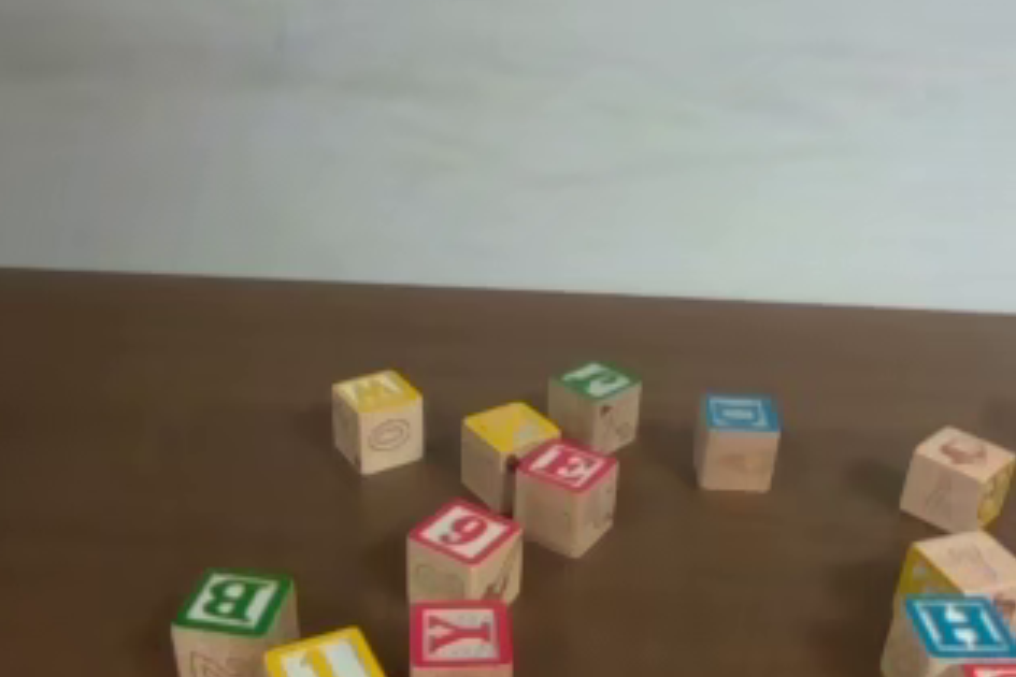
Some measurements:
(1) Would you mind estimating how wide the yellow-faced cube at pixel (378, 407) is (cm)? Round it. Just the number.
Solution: 4
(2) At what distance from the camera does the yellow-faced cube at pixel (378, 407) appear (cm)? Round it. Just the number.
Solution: 44
